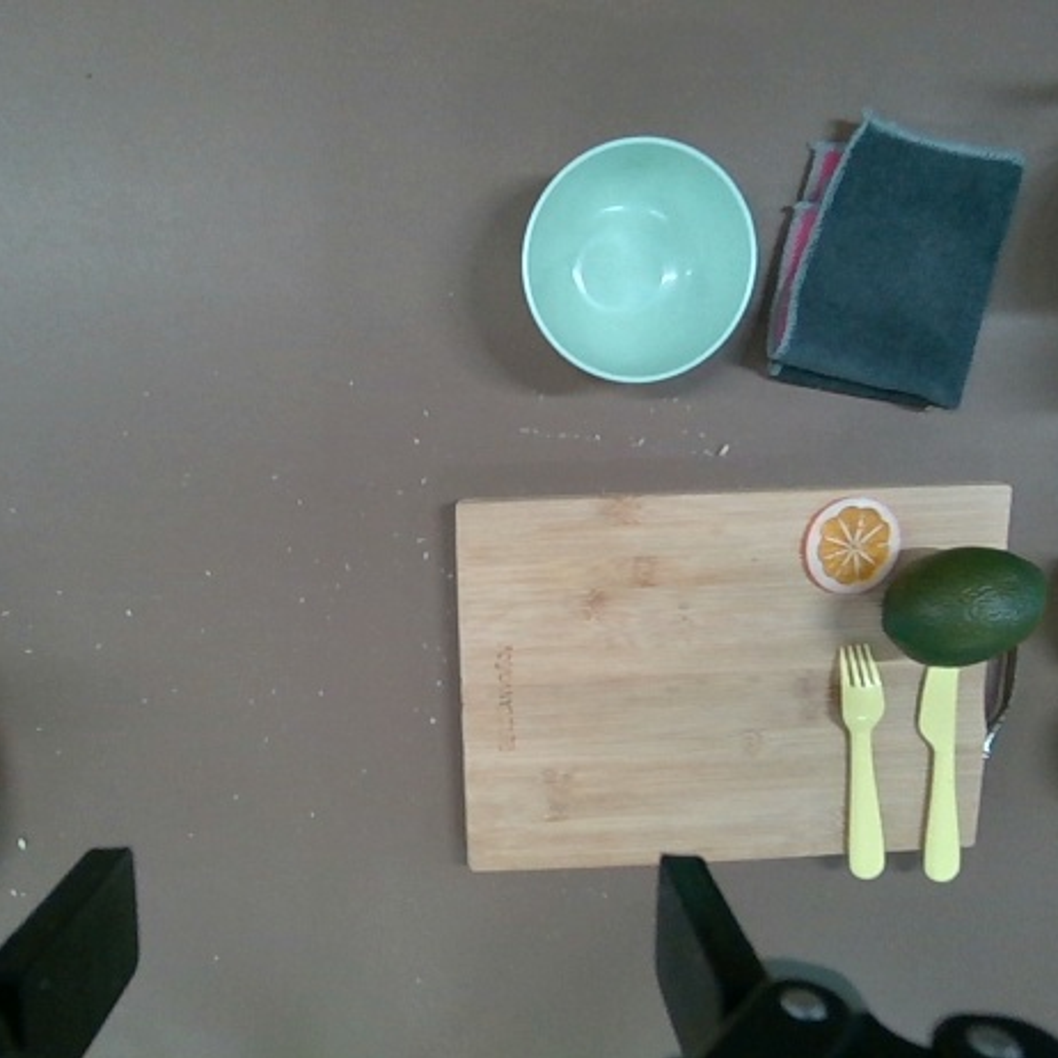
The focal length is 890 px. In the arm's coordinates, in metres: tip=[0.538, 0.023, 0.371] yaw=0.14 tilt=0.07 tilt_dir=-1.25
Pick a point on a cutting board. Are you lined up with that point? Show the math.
Cutting board: at (649, 640)
Going straight down, the gripper lands at: (430, 537)
Gap right in the picture: about 0.130 m
Gap up in the picture: about -0.062 m
Picture right, in the arm's axes = (cos(yaw), sin(yaw)) = (cos(0.14), sin(0.14)) = (0.990, 0.140)
Picture up, in the arm's axes = (-sin(yaw), cos(yaw)) = (-0.140, 0.990)
Move = gap right * picture right + gap up * picture up = 0.130 * (0.990, 0.140) + (-0.062) * (-0.140, 0.990) = (0.137, -0.043) m
New position = tip + move = (0.538, 0.023) + (0.137, -0.043) = (0.675, -0.020) m
Distance to move = sqrt(0.137^2 + (-0.043)^2) = 0.144 m
Lined up (within 0.02 m)? 0.144 >= 0.02, so no
